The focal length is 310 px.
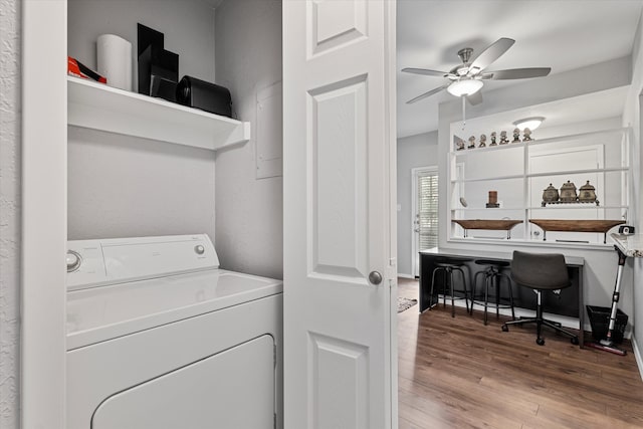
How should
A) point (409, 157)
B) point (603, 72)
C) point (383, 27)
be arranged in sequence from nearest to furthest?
point (383, 27), point (603, 72), point (409, 157)

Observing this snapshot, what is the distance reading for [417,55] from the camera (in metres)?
3.02

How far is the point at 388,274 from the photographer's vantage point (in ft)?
3.30

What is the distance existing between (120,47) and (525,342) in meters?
3.66

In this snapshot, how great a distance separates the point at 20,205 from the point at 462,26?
9.92 ft

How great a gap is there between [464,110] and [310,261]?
3436 mm

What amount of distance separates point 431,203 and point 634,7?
3743mm

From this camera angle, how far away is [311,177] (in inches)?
45.2

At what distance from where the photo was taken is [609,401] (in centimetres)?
193

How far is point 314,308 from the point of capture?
3.73 feet

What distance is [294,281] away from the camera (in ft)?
3.92

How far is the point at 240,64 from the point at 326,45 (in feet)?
2.42

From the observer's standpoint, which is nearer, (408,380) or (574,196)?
(408,380)

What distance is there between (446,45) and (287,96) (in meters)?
2.33

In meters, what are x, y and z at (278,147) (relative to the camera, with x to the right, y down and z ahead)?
(-0.20, -0.31, 1.43)

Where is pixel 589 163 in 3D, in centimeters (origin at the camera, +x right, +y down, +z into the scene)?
(381, -73, 438)

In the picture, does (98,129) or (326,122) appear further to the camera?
(98,129)

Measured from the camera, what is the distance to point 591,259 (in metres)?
3.13

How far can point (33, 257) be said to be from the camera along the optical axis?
1.75 ft

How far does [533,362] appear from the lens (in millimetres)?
2439

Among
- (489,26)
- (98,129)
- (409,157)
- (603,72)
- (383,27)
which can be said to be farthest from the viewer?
(409,157)

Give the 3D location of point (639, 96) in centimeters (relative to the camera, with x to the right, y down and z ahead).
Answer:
(256, -94, 247)
